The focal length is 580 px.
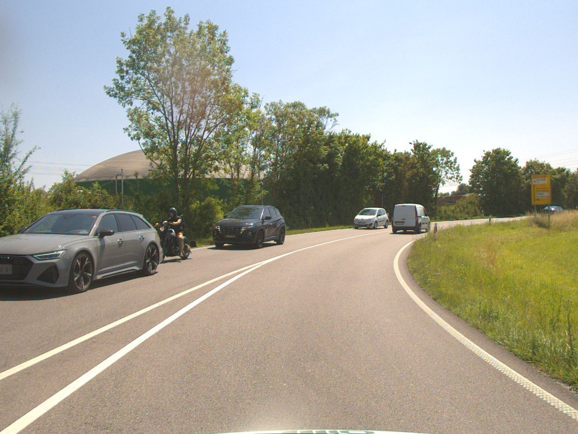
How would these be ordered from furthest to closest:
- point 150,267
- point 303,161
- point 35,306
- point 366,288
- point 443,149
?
1. point 443,149
2. point 303,161
3. point 150,267
4. point 366,288
5. point 35,306

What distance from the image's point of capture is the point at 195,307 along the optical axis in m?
9.26

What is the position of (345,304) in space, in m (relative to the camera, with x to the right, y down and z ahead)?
(0.93, 1.37, 9.55)

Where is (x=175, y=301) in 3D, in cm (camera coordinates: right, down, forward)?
(-189, 133, 970)

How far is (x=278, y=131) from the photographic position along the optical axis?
4151 cm

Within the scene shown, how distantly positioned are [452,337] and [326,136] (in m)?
35.0

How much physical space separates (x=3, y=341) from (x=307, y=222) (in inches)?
1377

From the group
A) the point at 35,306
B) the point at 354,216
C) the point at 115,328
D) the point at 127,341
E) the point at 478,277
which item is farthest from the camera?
the point at 354,216

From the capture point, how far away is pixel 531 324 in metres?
7.14

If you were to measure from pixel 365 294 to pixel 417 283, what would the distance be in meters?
1.98

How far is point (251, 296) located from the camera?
10.4 metres

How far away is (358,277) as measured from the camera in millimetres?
13210

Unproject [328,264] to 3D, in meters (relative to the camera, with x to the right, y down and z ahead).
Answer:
(1.12, 1.26, 16.41)

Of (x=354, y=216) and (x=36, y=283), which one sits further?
(x=354, y=216)

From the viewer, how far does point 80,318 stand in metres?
7.99

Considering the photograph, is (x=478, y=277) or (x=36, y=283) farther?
(x=478, y=277)

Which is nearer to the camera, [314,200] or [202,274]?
[202,274]

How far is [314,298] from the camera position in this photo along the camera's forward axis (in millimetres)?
10187

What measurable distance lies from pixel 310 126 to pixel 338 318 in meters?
35.1

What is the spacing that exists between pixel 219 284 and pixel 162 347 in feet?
17.1

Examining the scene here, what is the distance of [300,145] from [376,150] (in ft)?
31.2

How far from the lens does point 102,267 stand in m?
11.4

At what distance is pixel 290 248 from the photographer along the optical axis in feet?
73.5
